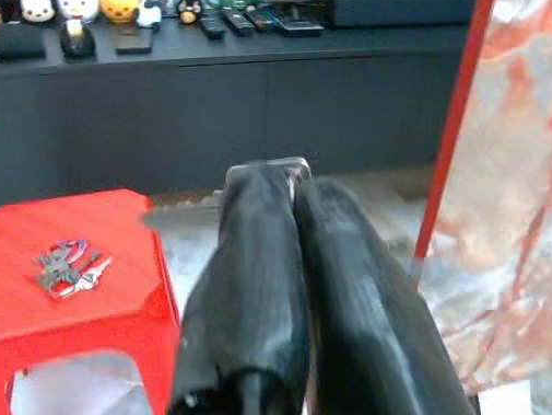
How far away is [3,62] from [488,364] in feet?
3.375

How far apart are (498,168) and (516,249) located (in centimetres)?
14.3

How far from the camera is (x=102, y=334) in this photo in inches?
21.78

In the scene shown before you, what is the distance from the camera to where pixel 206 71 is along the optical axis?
940mm

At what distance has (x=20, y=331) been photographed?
0.514 meters

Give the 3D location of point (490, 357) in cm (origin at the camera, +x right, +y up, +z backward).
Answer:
(31.5, -22.0, -68.9)

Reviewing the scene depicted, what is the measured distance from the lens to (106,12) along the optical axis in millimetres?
1103

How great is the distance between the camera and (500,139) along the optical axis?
1.411 ft

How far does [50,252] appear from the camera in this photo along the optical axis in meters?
0.611

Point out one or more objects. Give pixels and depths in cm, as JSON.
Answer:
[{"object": "red pole", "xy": [462, 100], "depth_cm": 40.3}, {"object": "red stool", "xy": [9, 302], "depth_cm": 54.2}]

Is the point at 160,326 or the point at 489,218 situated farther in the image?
the point at 160,326

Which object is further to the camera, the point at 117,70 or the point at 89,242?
the point at 117,70

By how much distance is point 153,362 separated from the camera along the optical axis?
61.6cm

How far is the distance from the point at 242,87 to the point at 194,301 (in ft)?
3.178

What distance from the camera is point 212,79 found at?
95.6 centimetres

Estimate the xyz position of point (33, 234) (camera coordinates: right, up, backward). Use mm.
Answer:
(-360, -41, -640)

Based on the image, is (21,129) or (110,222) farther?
(21,129)

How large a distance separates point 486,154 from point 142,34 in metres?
0.850
